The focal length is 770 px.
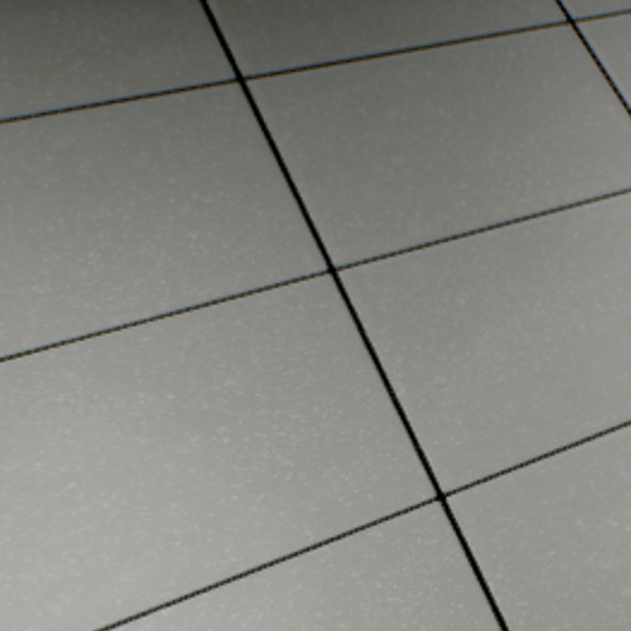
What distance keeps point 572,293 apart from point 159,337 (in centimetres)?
79

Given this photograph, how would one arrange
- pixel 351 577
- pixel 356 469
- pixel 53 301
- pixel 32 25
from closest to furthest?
pixel 351 577 < pixel 356 469 < pixel 53 301 < pixel 32 25

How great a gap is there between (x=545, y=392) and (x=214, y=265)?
65 cm

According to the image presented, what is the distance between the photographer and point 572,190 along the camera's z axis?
1.65 metres

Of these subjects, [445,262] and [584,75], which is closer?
[445,262]

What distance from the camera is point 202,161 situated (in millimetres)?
1634

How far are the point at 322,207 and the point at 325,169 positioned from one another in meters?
0.10

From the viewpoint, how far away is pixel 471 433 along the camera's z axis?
1340 millimetres

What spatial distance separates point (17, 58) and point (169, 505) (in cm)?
97

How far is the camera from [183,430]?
1.33m

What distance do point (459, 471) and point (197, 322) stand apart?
1.74 ft

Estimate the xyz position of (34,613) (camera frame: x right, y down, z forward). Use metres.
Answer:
(-0.41, 0.45, 1.16)

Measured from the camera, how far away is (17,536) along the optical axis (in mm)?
1226

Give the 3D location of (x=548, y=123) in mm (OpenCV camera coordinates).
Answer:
(526, -417, 1752)

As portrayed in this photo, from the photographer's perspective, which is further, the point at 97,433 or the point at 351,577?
the point at 97,433

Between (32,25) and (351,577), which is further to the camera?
(32,25)

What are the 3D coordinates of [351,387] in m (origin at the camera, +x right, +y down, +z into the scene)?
(0.07, 0.13, 1.38)

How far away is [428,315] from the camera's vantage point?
147cm

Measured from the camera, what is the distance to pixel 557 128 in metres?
1.75

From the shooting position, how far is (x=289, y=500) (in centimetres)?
127

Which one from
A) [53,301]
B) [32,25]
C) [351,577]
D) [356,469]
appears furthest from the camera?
[32,25]

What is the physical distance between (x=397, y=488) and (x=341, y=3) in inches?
45.4

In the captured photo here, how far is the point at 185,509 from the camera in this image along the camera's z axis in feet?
4.11
